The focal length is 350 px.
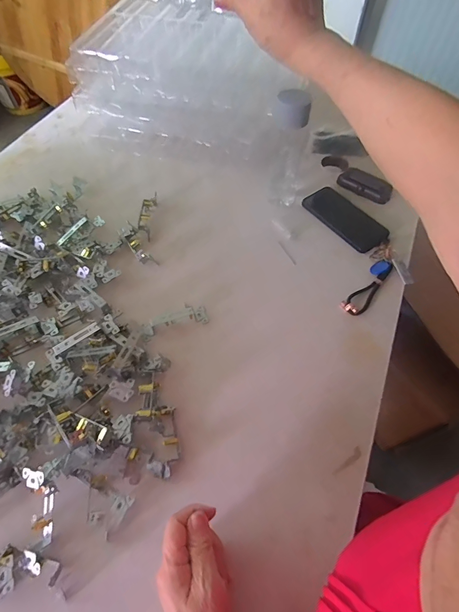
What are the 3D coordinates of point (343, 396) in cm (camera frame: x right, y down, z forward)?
(16.1, 12.8, 49.6)

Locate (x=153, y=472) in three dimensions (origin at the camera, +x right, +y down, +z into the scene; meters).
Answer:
(-0.094, 0.206, 0.431)

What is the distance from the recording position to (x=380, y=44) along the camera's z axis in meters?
1.689

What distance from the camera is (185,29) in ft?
2.315

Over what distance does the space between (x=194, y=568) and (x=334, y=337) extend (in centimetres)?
35.2

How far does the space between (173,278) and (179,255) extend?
5.1cm

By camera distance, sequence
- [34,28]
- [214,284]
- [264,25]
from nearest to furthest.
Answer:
[264,25] < [214,284] < [34,28]

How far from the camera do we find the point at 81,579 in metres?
0.382

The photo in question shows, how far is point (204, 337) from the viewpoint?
54.5 cm

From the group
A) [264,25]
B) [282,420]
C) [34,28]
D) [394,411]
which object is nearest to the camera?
[264,25]

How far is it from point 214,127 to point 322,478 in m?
0.629

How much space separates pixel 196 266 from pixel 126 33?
0.535 m

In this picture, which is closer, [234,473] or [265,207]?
[234,473]

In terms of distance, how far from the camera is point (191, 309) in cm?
55.2

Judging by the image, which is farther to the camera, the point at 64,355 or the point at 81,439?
the point at 64,355

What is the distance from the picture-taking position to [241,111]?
659 mm

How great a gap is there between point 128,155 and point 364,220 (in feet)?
1.703

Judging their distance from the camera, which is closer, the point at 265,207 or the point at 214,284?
the point at 214,284

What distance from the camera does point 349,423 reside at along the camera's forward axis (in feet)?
1.550

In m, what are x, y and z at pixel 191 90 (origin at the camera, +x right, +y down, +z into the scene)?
(-0.071, -0.397, 0.644)

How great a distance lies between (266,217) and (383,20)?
158.1cm

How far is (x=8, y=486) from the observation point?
0.432 meters

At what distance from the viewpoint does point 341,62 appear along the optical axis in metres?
0.350
